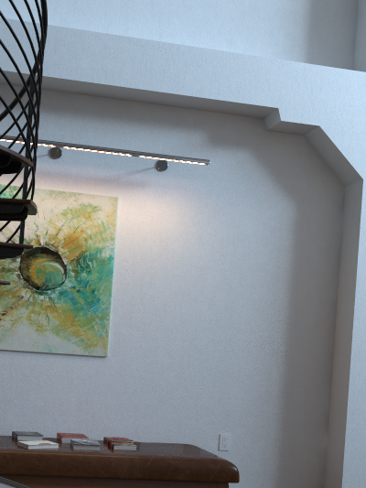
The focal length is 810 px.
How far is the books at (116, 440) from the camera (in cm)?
583.7
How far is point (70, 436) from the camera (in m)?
5.75
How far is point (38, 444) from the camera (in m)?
5.32
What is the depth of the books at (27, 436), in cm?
572.1
